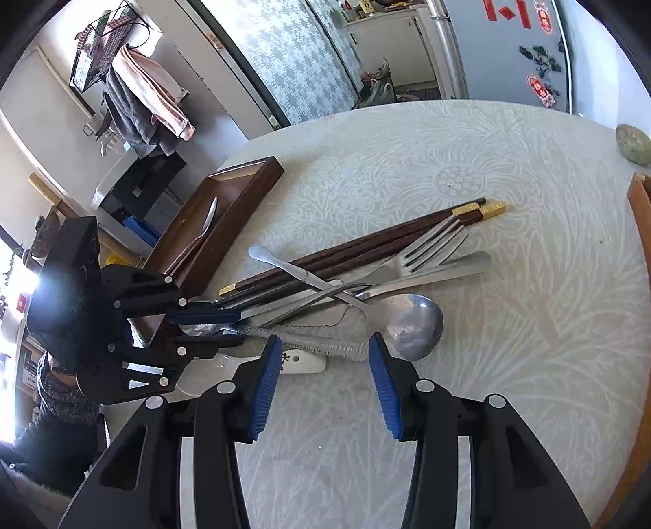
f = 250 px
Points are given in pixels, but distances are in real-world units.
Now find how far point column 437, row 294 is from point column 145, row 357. About 202 mm.
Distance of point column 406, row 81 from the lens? Maybe 1470 mm.
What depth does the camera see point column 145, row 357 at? Roughly 138 mm from the viewpoint.
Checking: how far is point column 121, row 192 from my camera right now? 669 mm, roughly.
